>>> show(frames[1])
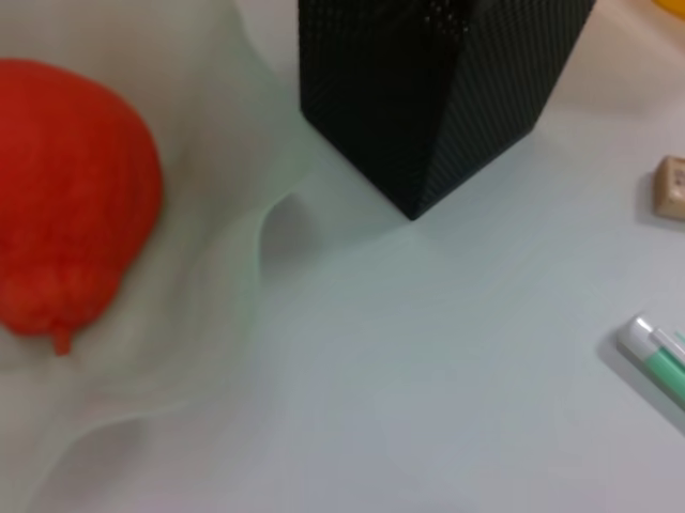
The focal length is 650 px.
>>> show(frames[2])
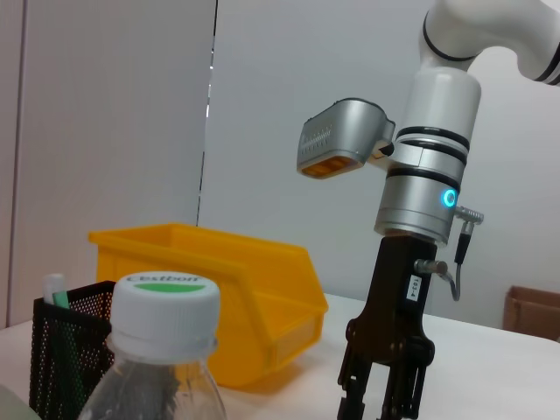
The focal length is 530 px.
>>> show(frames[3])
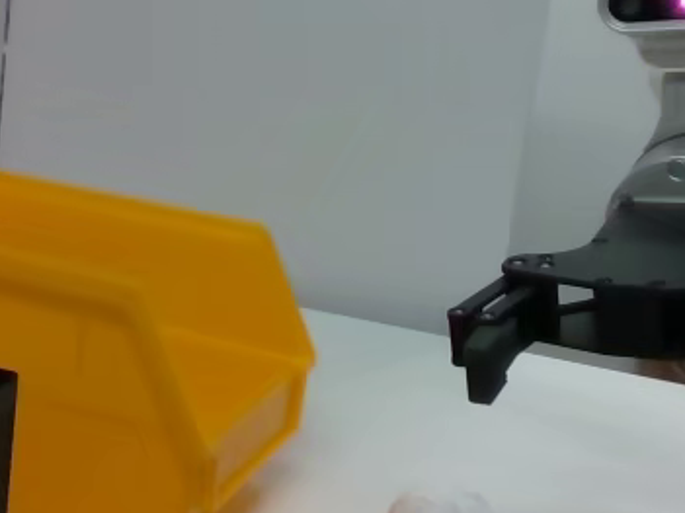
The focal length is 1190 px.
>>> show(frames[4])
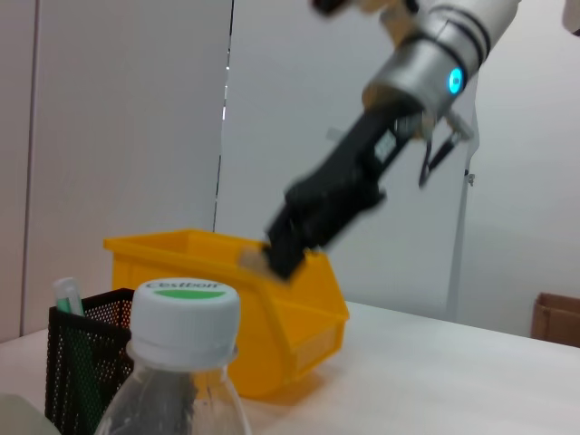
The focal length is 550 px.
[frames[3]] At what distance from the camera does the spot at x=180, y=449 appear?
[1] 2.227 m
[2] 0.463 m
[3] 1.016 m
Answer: [2] 0.463 m
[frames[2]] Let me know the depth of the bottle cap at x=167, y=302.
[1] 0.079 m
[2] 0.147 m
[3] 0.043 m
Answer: [2] 0.147 m
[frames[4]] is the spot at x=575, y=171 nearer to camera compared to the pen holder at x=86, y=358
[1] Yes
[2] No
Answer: [2] No
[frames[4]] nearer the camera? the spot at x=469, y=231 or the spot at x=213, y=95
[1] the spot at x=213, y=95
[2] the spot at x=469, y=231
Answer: [1] the spot at x=213, y=95
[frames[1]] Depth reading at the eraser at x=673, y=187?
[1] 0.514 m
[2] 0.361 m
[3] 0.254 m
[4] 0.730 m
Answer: [3] 0.254 m
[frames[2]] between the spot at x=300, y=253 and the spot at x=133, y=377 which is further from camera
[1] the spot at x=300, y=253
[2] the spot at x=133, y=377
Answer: [1] the spot at x=300, y=253
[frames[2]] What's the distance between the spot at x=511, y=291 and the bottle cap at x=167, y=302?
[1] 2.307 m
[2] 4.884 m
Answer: [1] 2.307 m
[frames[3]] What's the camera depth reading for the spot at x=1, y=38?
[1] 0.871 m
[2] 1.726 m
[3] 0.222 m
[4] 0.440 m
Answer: [1] 0.871 m
